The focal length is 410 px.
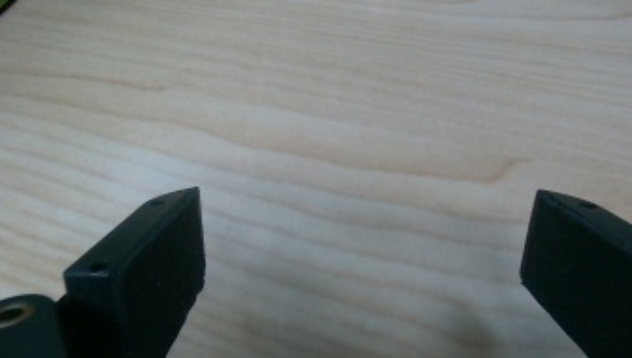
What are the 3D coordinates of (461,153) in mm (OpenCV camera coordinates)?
(50, -9, 142)

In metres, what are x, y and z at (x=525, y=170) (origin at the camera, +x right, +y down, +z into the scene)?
(0.071, -0.003, 0.137)

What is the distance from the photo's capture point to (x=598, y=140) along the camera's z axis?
0.144 m

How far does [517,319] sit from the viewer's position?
0.111 metres

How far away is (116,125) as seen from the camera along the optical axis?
15.2 centimetres

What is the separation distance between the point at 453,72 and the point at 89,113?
0.141m

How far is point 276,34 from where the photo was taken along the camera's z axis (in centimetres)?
17.8

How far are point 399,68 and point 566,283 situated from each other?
0.109 metres

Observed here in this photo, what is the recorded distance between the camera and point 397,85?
0.526ft

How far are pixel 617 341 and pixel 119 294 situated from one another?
0.082 metres

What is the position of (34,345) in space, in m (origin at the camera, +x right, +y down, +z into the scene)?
(-0.037, 0.022, 0.053)

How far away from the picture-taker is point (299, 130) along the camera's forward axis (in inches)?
5.84

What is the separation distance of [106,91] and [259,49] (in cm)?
6.2

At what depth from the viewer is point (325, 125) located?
15.0 centimetres

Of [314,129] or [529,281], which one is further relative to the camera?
[314,129]

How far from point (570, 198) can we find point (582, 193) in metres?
0.058

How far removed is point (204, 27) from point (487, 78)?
121 mm

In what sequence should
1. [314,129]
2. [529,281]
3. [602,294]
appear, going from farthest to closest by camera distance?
1. [314,129]
2. [529,281]
3. [602,294]

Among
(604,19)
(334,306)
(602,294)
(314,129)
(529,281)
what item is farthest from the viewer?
(604,19)

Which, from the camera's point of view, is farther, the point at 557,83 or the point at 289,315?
the point at 557,83

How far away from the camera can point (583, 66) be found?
0.164 meters

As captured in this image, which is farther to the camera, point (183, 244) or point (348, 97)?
point (348, 97)

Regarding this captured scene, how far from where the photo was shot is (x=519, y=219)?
0.127 m
